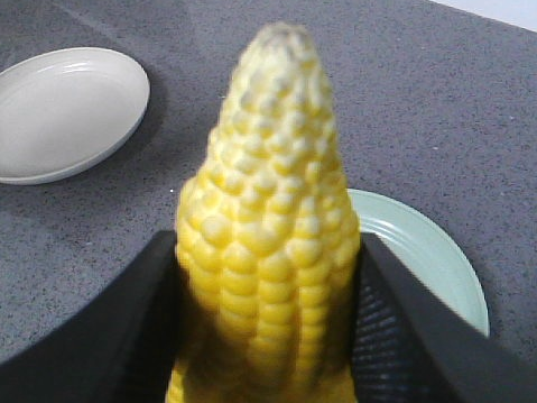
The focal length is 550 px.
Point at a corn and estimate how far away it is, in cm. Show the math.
Position in the image: (267, 223)
Edges: (176, 220), (358, 225)
Span in pixels = sqrt((358 - 176)**2 + (225 - 220)**2) = 182 px
Actual span ~ 3.5 cm
Depth = focal length * actual span / span in pixels = 550 * 3.5 / 182 = 10.6 cm
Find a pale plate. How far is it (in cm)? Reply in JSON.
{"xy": [61, 109], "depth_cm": 60.8}
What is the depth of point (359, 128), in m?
0.544
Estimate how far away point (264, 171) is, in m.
0.098
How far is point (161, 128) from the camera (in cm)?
57.6
